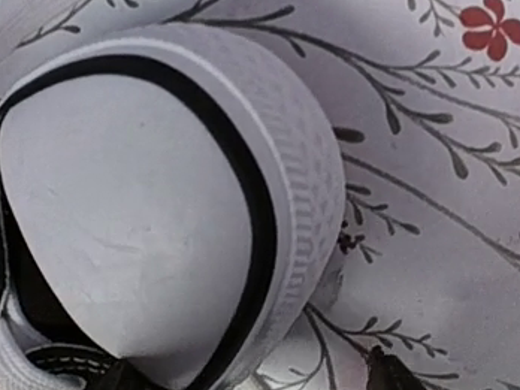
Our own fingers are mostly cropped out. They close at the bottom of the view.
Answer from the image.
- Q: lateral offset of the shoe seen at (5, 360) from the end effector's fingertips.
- left by 5.2 cm
